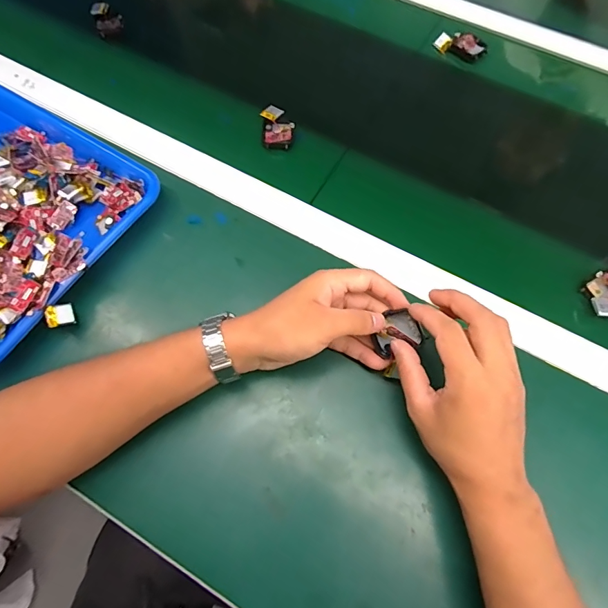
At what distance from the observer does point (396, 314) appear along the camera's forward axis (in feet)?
1.087

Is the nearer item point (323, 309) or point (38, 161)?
point (323, 309)

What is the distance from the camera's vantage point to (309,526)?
317mm

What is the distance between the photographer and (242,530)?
315 mm

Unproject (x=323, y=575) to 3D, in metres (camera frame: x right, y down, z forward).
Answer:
(0.015, 0.205, 0.304)

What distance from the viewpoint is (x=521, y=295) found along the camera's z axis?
471mm

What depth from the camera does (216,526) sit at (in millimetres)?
314

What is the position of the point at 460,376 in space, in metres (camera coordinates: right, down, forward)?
(0.105, 0.048, 0.264)

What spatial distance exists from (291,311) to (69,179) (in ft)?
0.950

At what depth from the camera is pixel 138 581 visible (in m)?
0.448

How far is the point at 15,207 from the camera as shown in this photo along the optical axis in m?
0.396

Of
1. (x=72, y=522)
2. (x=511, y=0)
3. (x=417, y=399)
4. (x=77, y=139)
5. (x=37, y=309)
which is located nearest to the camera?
(x=417, y=399)

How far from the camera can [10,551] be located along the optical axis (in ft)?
2.838

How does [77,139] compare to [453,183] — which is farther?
[453,183]

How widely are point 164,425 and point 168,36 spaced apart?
5.267 ft

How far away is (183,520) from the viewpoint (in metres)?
0.314

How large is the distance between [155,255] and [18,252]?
12.5 centimetres

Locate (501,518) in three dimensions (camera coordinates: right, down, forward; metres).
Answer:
(0.128, 0.138, 0.254)

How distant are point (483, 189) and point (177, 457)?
3.331ft

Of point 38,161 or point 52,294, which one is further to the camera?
point 38,161

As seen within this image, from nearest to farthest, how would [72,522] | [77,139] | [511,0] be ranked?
1. [77,139]
2. [511,0]
3. [72,522]

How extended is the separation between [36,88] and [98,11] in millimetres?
142

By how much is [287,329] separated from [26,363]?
0.813ft
